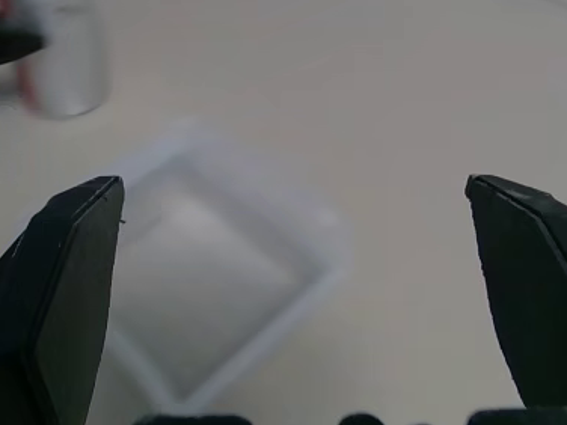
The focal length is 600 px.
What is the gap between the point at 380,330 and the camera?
0.27 m

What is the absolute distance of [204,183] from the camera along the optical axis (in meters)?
0.32

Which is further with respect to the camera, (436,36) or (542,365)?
(436,36)

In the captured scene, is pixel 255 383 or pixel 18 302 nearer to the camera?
pixel 18 302

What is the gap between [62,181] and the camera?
0.33 meters

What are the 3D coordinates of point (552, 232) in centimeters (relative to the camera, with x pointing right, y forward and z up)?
(4.4, 10.0, -0.3)

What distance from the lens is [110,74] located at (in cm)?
39.6

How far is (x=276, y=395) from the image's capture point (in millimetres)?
249

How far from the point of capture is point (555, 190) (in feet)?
1.09

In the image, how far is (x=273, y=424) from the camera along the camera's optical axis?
241mm

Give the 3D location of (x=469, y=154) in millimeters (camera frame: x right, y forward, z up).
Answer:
(108, 349, 34)

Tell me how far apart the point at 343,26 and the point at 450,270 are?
227 millimetres

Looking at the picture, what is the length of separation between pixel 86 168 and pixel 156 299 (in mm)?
102

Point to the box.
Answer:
(213, 270)

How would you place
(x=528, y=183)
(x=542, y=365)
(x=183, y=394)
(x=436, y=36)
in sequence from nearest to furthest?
(x=542, y=365), (x=183, y=394), (x=528, y=183), (x=436, y=36)

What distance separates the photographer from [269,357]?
0.851ft

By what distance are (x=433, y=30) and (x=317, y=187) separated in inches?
7.48

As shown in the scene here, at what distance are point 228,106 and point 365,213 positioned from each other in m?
0.12
